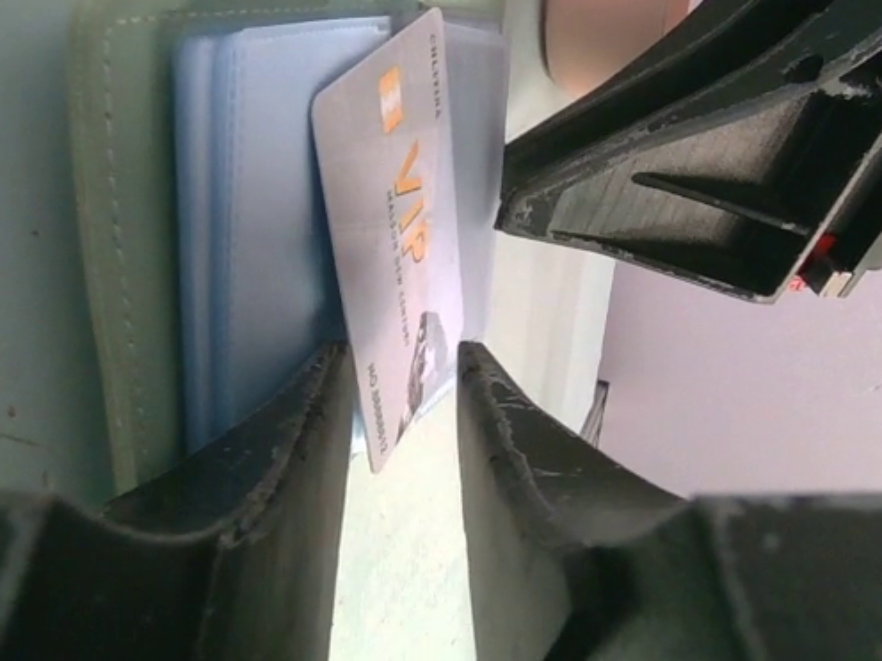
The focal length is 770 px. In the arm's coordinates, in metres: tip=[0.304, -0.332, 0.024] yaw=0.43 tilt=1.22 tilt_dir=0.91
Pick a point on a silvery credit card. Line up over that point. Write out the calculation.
Silvery credit card: at (379, 112)
Going straight down, the gripper lands at: (370, 350)
Gap right in the image ≈ 0.009 m
Gap up in the image ≈ 0.045 m
Image right, in the arm's axes = (cos(yaw), sin(yaw)) = (cos(0.43), sin(0.43)) = (0.909, 0.417)
Image up, in the arm's axes = (-sin(yaw), cos(yaw)) = (-0.417, 0.909)
Move = gap right × image right + gap up × image up = 0.009 × (0.909, 0.417) + 0.045 × (-0.417, 0.909) = (-0.011, 0.045) m
Target = tip + move = (0.304, -0.332) + (-0.011, 0.045) = (0.293, -0.287) m
Length of the move = √((-0.011)² + 0.045²) = 0.046 m
Lined up before moving (within 0.02 m)? 0.046 ≥ 0.02, so no
